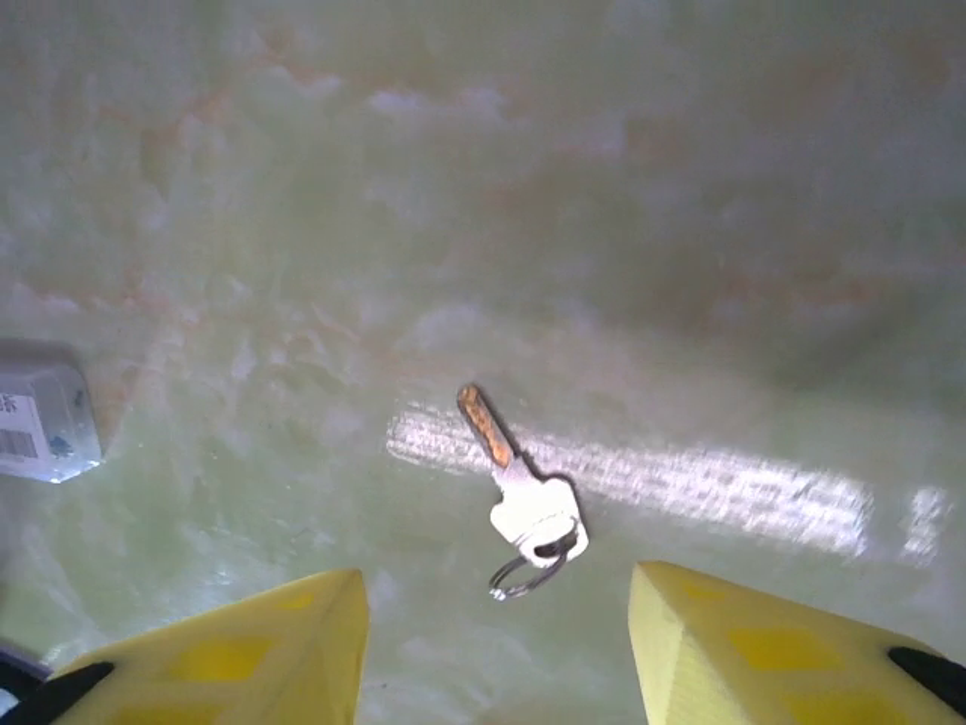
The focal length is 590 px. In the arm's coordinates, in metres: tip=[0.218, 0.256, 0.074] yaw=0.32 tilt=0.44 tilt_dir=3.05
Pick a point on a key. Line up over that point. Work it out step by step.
Key: pixel (538, 512)
Spot straight below the gripper: (594, 448)
Gap right in the picture ≈ -0.014 m
Gap up in the picture ≈ -0.021 m
Picture right, in the arm's axes = (cos(yaw), sin(yaw)) = (cos(0.32), sin(0.32)) = (0.949, 0.315)
Picture up, in the arm's axes = (-sin(yaw), cos(yaw)) = (-0.315, 0.949)
Move = gap right · picture right + gap up · picture up = -0.014 · (0.949, 0.315) + (-0.021) · (-0.315, 0.949) = (-0.007, -0.024) m
Goal = tip + move = (0.218, 0.256) + (-0.007, -0.024) = (0.211, 0.232) m
Distance to move = √((-0.007)² + (-0.024)²) = 0.025 m
Lined up to begin with (within 0.02 m)? 0.025 ≥ 0.02, so no
